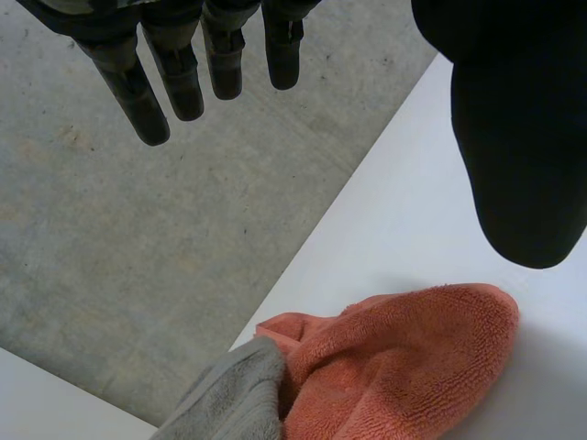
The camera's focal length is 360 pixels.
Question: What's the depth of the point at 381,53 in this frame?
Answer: about 68.6 cm

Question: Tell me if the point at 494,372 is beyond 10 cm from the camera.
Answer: yes

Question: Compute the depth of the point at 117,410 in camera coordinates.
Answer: about 57.7 cm

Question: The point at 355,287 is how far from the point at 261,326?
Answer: about 11.3 cm

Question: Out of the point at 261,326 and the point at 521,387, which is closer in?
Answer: the point at 521,387

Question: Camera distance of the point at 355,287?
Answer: about 40.3 cm

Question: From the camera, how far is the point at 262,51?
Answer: about 62.6 cm

